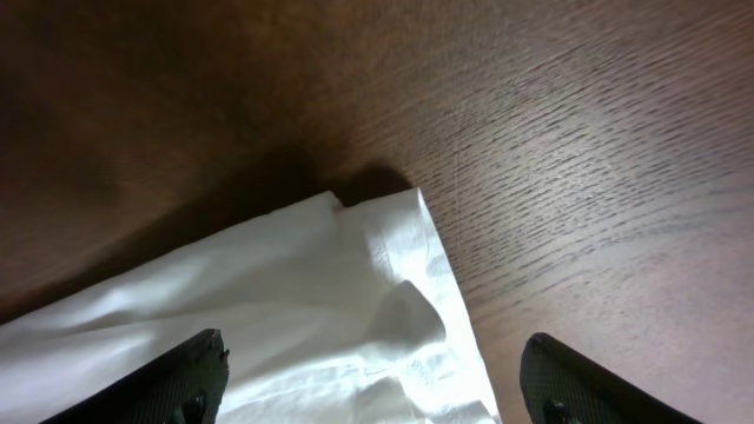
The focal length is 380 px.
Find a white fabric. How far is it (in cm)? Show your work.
Pixel: (321, 283)
Edges: (44, 308), (463, 306)
Size in pixels = sqrt((463 - 44)**2 + (308 - 306)**2) = 419 px
Physical size ~ 15.7 cm
Distance from the camera = focal length * physical size / size in pixels = 380 * 15.7 / 419 = 14.2 cm
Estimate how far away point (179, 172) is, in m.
0.118
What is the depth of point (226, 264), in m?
0.134
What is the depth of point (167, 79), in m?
0.105
